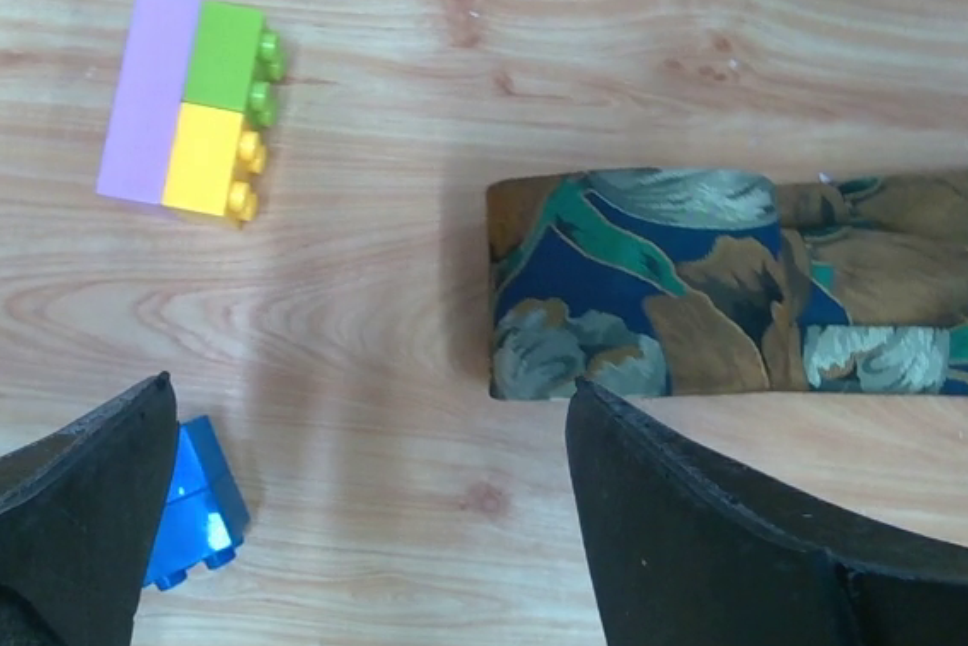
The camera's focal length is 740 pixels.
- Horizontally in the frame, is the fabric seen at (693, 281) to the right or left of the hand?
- Right
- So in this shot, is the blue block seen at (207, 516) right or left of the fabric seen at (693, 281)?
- Left
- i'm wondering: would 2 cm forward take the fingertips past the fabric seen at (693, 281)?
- Nope
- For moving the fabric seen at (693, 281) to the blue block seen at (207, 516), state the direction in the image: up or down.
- Down
